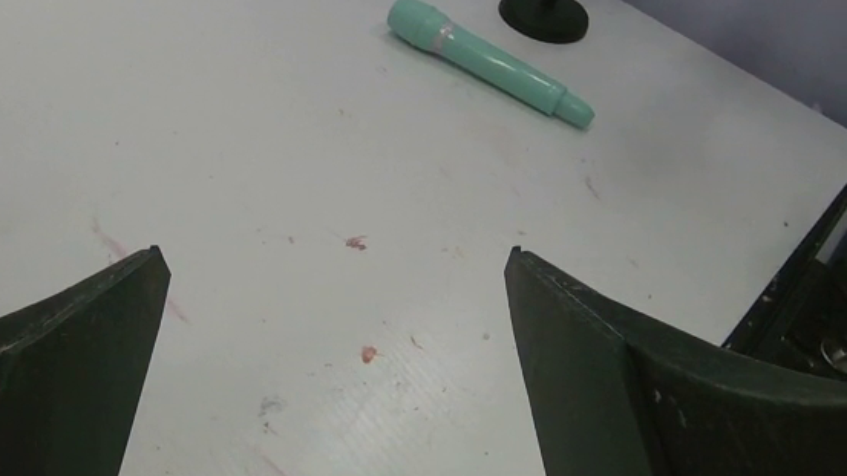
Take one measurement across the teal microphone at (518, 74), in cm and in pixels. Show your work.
Real size ≈ 23.4 cm
Edge pixels: (391, 9), (594, 114)
Apparent size = √((594 - 391)² + (114 - 9)²) = 229 px
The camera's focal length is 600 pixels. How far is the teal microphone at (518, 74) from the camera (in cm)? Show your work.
Depth = focal length × real size / apparent size = 600 × 23.4 / 229 = 61.3 cm
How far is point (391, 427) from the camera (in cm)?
37.2
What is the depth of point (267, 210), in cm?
47.4
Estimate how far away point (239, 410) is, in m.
0.366
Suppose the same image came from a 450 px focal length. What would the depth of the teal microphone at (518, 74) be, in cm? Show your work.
Depth = focal length × real size / apparent size = 450 × 23.4 / 229 = 46.0 cm
